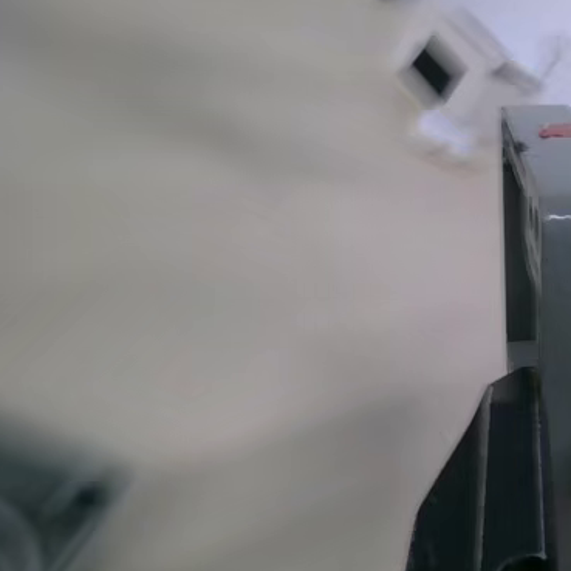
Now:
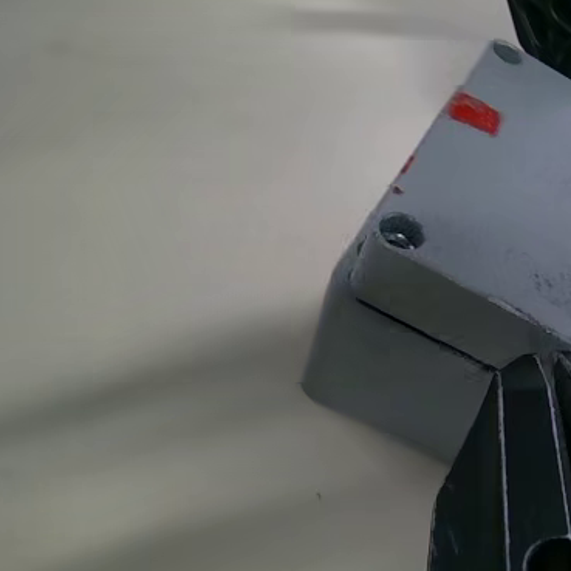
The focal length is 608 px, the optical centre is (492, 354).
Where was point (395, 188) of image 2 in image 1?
moved
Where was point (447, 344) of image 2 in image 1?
moved
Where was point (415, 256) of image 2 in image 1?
moved
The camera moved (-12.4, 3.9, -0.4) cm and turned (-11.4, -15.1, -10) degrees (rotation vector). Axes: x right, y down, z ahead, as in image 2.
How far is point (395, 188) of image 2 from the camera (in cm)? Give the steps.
Match in image 1: it moved, so can't triangulate
Estimated depth ≈ 10.4 cm
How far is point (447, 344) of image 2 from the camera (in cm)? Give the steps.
Match in image 1: it moved, so can't triangulate
Estimated depth ≈ 10.8 cm
